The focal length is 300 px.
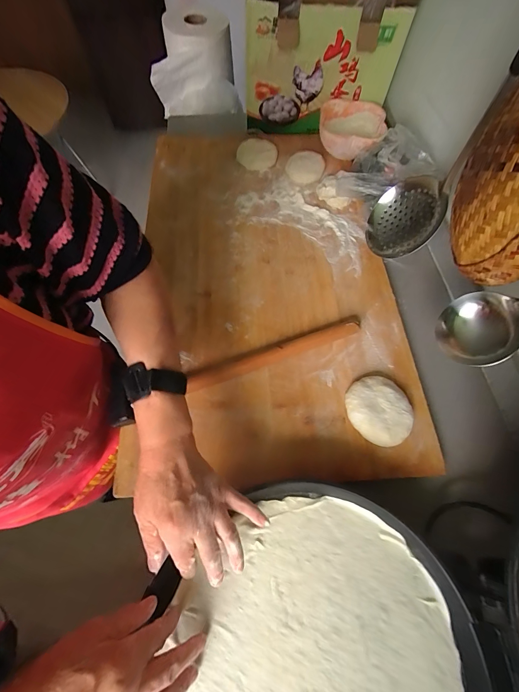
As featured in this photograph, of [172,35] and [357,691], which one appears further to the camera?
[172,35]

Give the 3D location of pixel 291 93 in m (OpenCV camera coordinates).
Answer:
(0.068, -0.539, 0.641)

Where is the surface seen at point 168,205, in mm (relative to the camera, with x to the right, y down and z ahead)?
(-184, -283, 605)

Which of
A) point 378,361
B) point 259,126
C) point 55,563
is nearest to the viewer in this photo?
point 378,361

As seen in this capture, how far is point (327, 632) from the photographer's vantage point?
0.309 metres

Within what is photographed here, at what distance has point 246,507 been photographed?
0.311m

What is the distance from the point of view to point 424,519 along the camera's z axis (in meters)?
0.390

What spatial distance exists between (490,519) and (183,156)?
0.831 m

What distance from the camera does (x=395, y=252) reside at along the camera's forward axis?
1.636 feet

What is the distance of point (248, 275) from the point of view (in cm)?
53.9

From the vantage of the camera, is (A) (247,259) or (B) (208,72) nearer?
(A) (247,259)

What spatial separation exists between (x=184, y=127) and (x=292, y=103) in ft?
0.841

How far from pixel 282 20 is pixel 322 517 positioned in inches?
32.07

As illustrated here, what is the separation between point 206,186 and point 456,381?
1.964ft

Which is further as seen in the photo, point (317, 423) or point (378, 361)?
point (378, 361)

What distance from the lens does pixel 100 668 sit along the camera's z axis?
0.228 m

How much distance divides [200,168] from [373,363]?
0.539 m

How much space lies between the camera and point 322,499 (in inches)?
14.33

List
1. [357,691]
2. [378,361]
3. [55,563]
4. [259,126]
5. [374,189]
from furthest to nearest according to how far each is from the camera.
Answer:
[55,563], [259,126], [374,189], [378,361], [357,691]

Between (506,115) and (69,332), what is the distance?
1.620 ft

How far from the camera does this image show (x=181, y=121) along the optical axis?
719 millimetres

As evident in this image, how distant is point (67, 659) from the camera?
0.749 ft

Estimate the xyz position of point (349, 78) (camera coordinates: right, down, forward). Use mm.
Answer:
(183, -544, 610)
